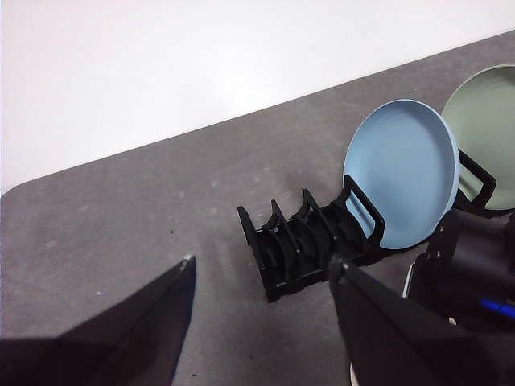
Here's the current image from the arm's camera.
is the blue plate located at column 401, row 158 left of the jaws
(Y/N)
=> N
how far do I still have to push forward to be even with the blue plate located at column 401, row 158
In metres, please. Round it.
=> 0.39
